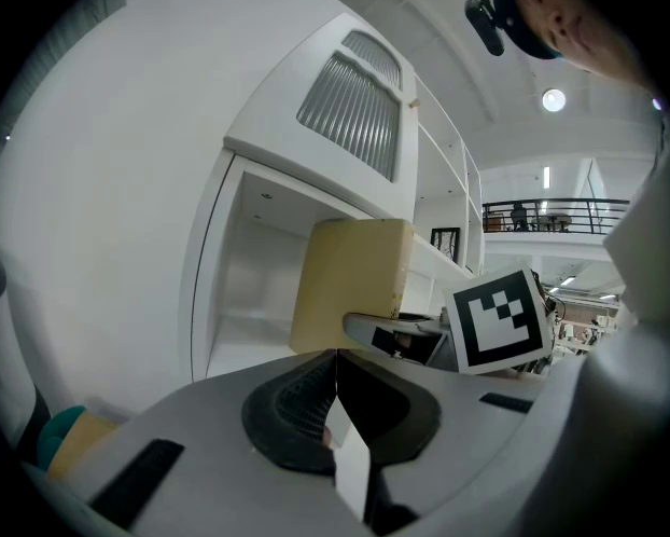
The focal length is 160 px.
1. How far is the spot at (197, 193) from where the picture was taken? Roughly is fine.
253 mm
2. between the spot at (386, 290) and the book at (350, 285) which is further from camera
the book at (350, 285)
3. Give me the range from the camera to the spot at (225, 189). Roughly is fine.
134 mm
4. distance from the book at (350, 285) to the spot at (441, 319)? Roughly is fine.
110 mm
5. Report the point-to-point distance between the spot at (225, 189) and the spot at (197, 193). Roughly is fine.
218 mm
